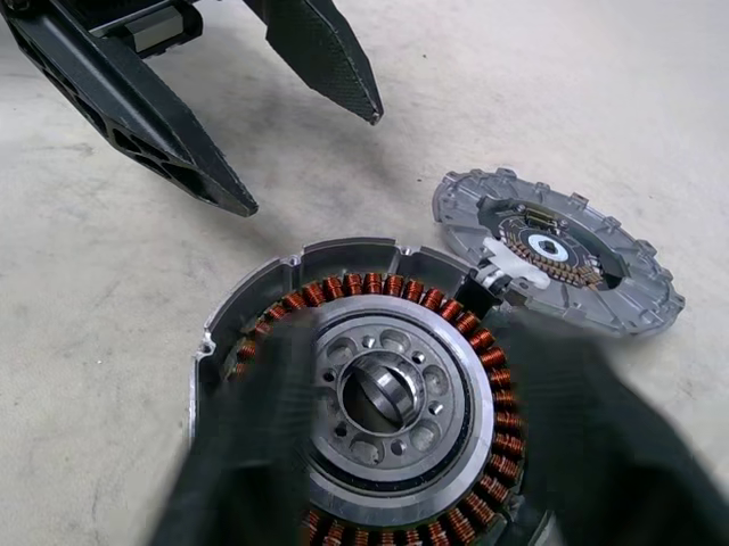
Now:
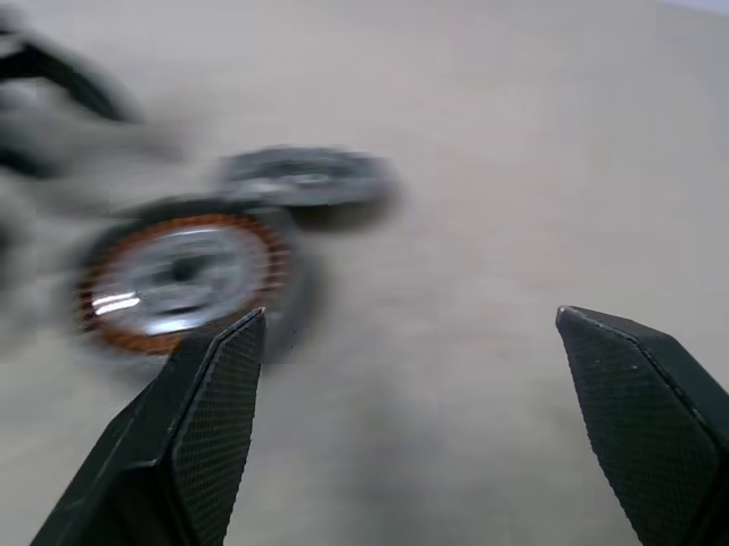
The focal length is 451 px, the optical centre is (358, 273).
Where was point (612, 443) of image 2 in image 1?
on the gripper
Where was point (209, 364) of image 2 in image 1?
on the gripper
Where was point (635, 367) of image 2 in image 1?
on the gripper
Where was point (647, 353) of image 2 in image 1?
on the gripper
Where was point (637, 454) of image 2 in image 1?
on the gripper
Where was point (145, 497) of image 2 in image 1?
on the gripper
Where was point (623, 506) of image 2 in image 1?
on the gripper
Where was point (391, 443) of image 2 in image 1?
out of view
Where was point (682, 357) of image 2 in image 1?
on the gripper
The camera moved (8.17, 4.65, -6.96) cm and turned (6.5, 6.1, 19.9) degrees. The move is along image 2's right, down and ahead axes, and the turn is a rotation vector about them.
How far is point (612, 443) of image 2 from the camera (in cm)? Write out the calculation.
In image 1: it moves with the camera, so can't triangulate
Depth ~ 8.0 cm
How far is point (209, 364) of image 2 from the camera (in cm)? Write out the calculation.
In image 1: it moves with the camera, so can't triangulate
Depth ~ 7.0 cm
